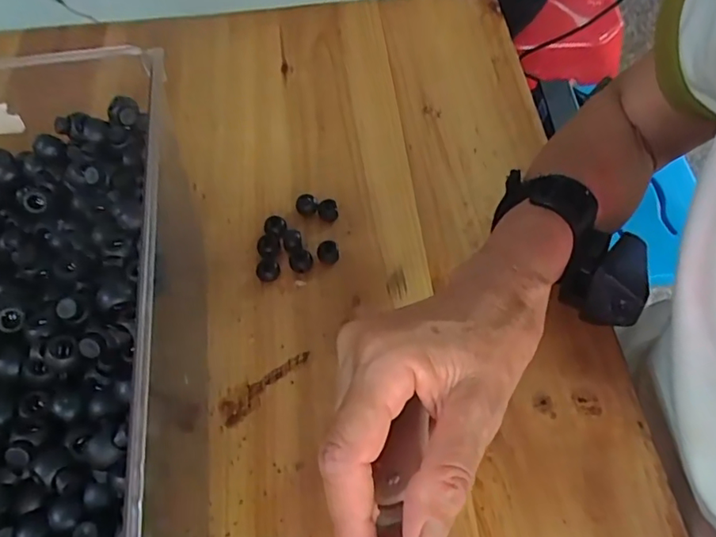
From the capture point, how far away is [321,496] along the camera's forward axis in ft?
0.97

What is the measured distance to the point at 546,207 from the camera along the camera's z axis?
0.942ft

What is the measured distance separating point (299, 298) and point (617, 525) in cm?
22.3

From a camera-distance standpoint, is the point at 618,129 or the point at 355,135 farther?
the point at 355,135

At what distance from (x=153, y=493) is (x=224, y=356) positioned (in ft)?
0.28

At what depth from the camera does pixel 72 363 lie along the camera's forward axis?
0.703 feet

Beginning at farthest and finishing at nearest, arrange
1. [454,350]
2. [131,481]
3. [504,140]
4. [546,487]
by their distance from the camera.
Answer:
1. [504,140]
2. [546,487]
3. [454,350]
4. [131,481]

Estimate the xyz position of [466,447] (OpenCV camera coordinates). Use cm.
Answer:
(4.0, 6.6, 19.5)

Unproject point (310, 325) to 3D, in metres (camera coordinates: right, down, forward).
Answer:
(-0.031, 0.037, 0.344)

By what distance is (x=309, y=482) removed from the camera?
0.30m

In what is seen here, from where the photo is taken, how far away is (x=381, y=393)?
0.645 feet

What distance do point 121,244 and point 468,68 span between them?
1.124 ft

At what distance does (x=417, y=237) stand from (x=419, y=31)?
0.725ft

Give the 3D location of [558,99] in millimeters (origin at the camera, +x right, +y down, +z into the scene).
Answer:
(317, -267, 842)

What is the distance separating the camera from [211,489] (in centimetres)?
29.7

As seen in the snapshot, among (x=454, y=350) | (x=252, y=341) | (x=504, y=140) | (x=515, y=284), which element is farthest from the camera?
(x=504, y=140)

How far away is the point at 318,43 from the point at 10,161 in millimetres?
296

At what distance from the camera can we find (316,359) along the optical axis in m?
0.33

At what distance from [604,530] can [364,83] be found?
0.37 metres

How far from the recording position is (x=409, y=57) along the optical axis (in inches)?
18.33

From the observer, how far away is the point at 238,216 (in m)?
0.39

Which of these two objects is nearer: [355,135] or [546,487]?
[546,487]
